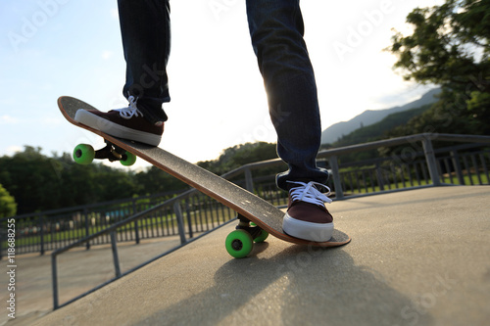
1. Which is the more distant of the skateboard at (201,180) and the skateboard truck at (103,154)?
The skateboard truck
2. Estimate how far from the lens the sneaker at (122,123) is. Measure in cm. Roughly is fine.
88 cm
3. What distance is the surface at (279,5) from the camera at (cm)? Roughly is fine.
71 cm
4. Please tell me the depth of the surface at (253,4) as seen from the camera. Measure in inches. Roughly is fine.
29 in
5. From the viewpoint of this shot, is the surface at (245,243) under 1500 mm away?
Yes
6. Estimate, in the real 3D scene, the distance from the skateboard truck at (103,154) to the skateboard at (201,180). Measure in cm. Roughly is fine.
37 cm
